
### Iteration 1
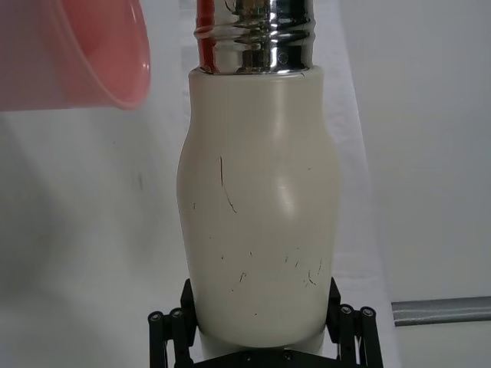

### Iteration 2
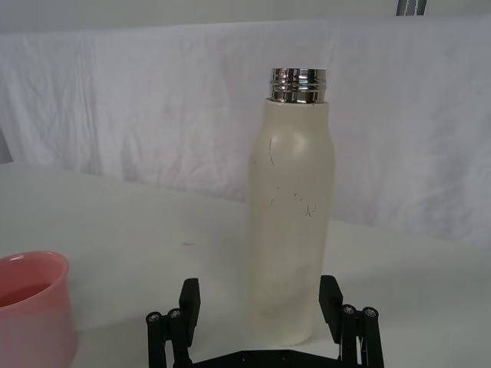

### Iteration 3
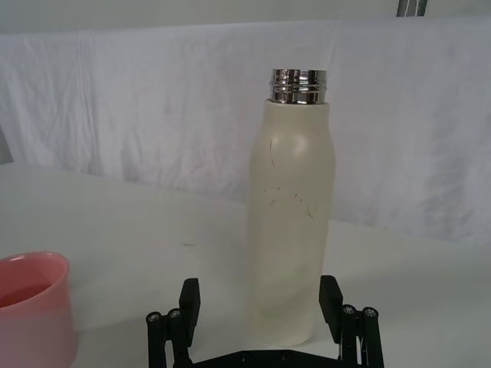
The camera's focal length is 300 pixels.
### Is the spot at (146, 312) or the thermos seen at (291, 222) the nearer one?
The thermos seen at (291, 222).

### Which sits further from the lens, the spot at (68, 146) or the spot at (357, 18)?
The spot at (68, 146).

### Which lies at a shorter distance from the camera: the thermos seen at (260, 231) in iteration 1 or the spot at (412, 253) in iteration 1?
The thermos seen at (260, 231) in iteration 1.

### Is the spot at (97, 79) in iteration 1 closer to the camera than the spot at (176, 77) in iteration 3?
Yes.

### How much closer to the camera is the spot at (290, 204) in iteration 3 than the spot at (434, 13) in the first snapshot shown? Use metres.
0.388 meters.

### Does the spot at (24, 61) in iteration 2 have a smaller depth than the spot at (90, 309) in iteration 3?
No.

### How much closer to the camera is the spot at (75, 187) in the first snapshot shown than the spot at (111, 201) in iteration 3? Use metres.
0.336 meters.

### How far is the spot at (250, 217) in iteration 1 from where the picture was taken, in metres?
0.108 meters.

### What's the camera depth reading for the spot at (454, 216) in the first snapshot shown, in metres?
0.641 meters.

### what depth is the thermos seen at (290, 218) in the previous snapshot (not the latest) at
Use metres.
0.212 meters.

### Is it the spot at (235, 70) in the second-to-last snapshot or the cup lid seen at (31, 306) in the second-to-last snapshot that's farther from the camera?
The spot at (235, 70) in the second-to-last snapshot.

